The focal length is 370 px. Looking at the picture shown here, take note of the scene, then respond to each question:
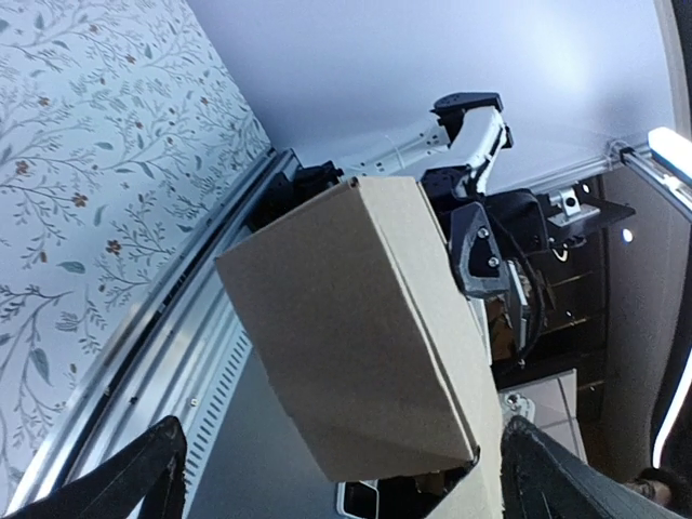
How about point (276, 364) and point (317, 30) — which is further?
point (317, 30)

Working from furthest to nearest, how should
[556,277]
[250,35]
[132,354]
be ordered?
1. [556,277]
2. [250,35]
3. [132,354]

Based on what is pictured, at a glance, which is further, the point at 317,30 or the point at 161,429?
the point at 317,30

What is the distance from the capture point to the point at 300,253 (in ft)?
0.37

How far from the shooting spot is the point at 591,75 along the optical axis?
23.59 inches

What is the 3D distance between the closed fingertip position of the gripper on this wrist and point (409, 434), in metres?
0.03

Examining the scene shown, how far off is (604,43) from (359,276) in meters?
0.84

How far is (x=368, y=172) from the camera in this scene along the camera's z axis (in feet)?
1.97

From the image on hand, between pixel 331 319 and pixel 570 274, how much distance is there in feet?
17.20

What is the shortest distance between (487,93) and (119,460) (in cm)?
59.7

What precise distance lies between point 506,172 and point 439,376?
2.552ft

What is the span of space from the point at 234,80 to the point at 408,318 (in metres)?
0.78

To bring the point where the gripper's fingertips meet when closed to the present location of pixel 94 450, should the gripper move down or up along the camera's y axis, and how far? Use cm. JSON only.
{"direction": "down", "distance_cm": 12.1}

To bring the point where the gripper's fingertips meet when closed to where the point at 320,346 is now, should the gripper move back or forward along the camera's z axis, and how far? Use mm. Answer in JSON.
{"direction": "forward", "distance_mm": 22}

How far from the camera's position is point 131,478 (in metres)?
0.06

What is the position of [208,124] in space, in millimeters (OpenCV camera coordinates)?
(-224, -215, 561)

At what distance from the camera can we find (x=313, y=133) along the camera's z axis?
0.78 m

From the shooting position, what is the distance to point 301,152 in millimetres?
809

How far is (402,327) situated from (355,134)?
0.72 m

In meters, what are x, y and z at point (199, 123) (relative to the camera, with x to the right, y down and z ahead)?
(-0.231, -0.210, 0.539)

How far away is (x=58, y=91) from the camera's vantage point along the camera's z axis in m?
0.30

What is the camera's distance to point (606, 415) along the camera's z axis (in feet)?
13.81

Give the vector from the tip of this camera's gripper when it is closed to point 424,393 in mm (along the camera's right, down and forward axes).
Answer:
(25, -10, 13)

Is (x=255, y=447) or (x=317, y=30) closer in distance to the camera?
(x=255, y=447)

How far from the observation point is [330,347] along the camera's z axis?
4.48 inches

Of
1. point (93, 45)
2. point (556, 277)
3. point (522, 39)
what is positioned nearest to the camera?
point (93, 45)

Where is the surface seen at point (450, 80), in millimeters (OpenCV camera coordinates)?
(218, -352, 670)
